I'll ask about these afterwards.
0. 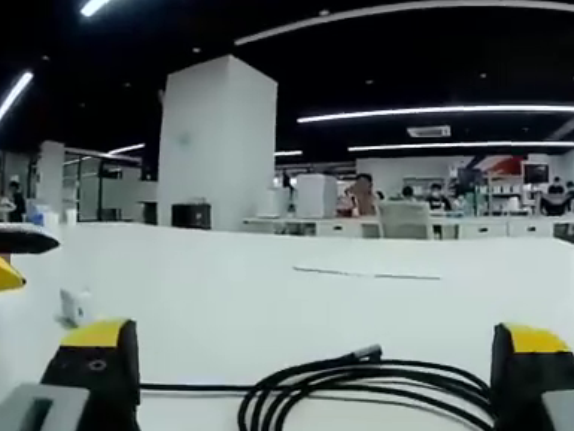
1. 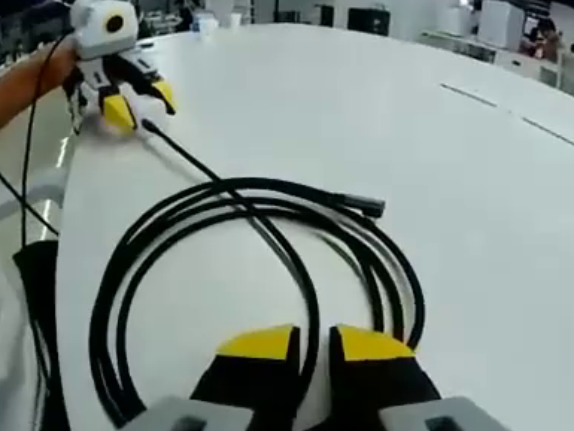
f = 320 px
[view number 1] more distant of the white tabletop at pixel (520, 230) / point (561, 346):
the white tabletop at pixel (520, 230)
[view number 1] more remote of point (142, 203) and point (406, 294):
point (142, 203)
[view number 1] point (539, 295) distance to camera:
135 millimeters
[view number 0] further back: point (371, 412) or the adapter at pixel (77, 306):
the adapter at pixel (77, 306)
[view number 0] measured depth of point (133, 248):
867 millimeters
